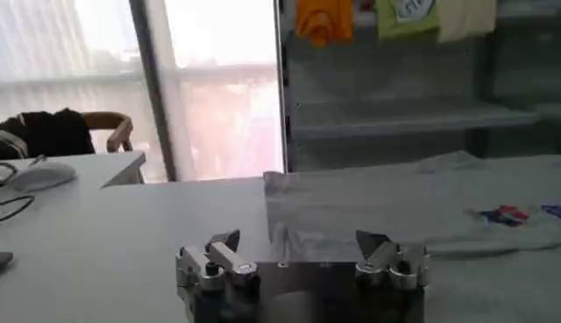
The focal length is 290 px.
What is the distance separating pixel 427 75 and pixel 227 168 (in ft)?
3.806

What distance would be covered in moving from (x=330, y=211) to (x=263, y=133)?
1.272 m

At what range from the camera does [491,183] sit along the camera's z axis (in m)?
0.439

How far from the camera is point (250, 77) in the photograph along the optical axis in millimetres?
1528

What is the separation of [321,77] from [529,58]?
0.794m

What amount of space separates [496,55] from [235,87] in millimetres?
1217

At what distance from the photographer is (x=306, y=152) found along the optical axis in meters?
1.439

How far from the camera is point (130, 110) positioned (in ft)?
5.416

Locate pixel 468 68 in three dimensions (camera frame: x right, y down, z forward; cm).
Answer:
(87.3, -45.2, 133.7)

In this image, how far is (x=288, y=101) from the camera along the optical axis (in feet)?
4.506

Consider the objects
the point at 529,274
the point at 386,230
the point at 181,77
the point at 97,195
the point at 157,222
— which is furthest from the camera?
the point at 181,77

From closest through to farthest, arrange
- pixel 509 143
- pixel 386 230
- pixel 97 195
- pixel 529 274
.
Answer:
1. pixel 529 274
2. pixel 386 230
3. pixel 97 195
4. pixel 509 143

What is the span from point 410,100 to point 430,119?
32.3cm

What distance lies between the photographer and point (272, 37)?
4.722ft

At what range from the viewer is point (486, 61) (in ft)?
4.238

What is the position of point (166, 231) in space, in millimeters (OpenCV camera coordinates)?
(-150, 86, 376)

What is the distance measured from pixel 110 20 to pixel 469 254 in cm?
181.0

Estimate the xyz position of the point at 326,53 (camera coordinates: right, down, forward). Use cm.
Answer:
(20.4, -50.2, 130.5)

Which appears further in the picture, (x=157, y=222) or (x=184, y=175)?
(x=184, y=175)

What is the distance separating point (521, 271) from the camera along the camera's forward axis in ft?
0.894

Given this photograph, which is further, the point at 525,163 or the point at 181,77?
the point at 181,77

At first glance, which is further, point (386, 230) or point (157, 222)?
point (157, 222)

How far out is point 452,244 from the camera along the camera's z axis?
314 millimetres
